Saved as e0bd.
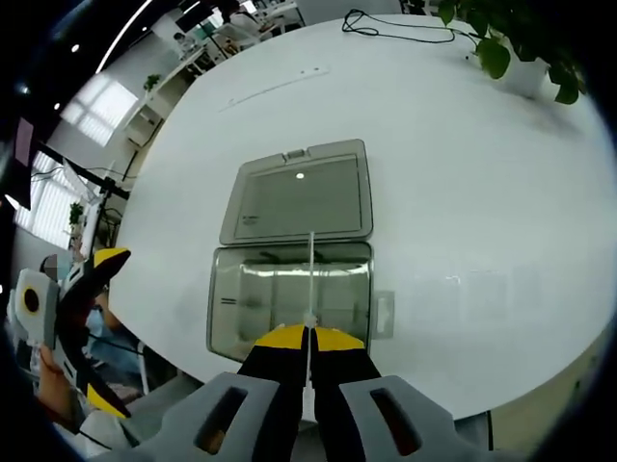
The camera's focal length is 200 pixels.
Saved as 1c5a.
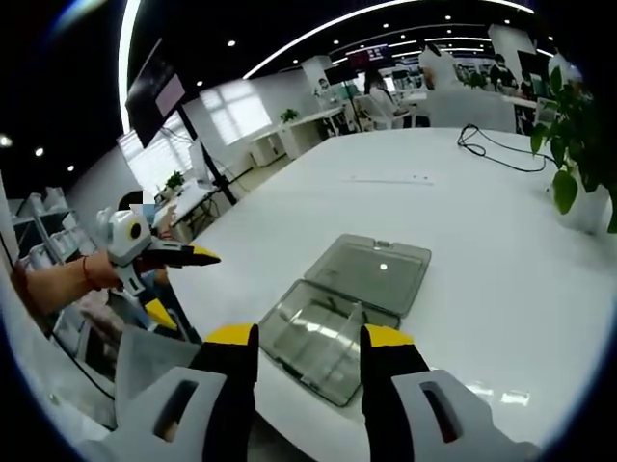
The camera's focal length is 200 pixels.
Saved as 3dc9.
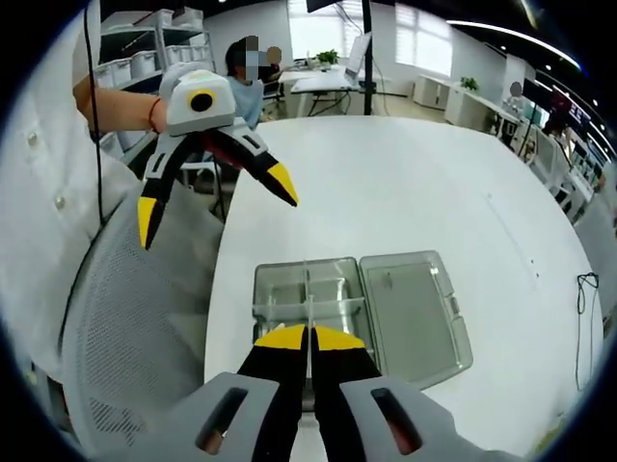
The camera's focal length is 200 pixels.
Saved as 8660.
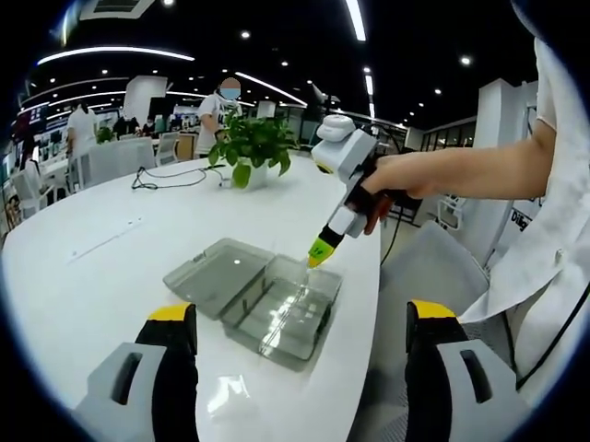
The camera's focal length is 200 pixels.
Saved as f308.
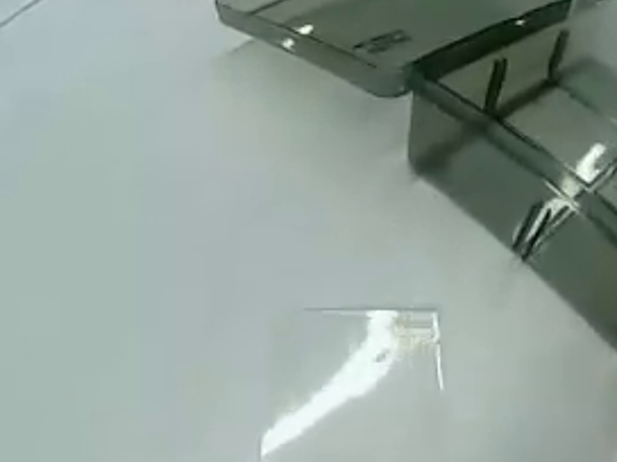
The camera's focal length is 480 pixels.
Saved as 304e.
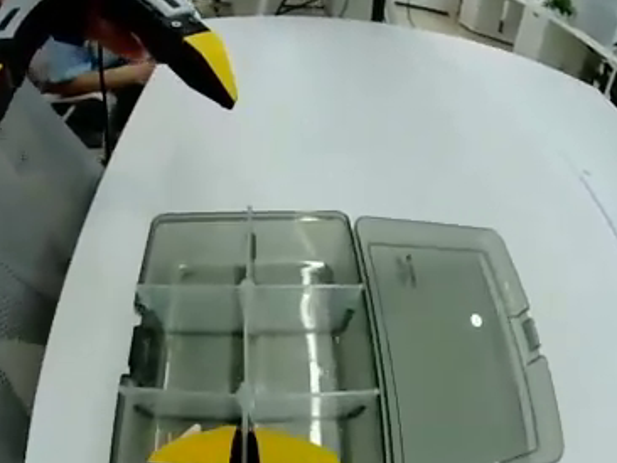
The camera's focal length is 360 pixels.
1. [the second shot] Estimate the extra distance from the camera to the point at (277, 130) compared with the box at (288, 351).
3.478 m.
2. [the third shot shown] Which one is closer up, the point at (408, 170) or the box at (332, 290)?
The box at (332, 290).
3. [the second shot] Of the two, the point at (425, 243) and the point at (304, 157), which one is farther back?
The point at (304, 157).
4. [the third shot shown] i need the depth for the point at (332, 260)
0.225 m.
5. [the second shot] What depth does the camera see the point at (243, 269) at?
0.447 m.
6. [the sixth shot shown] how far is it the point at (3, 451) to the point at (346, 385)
0.229 m.
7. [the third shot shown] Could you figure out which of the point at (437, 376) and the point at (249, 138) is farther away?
The point at (249, 138).
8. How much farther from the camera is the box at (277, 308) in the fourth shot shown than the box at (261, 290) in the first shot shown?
0.049 m.
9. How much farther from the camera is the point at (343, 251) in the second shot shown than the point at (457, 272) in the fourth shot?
0.122 m.
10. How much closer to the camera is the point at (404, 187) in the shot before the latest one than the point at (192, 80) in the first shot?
2.436 m.
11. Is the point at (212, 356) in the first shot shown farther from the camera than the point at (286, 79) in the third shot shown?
No.
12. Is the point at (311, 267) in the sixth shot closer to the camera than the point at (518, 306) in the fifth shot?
No.
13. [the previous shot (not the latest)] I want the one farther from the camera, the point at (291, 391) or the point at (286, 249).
The point at (286, 249).
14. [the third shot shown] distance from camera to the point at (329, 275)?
0.244 m.
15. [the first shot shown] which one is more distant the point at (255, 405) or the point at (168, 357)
The point at (168, 357).
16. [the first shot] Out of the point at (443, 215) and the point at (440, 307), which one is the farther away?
The point at (443, 215).
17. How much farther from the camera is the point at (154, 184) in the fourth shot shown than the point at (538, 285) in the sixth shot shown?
0.383 m.
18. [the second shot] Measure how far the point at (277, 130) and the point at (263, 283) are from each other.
4.063 m.
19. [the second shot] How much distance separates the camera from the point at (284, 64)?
4.502 m.
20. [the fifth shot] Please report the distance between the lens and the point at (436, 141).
0.152 m.
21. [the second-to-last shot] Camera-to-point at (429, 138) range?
0.154 m.
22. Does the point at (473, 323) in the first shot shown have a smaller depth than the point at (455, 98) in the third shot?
Yes.
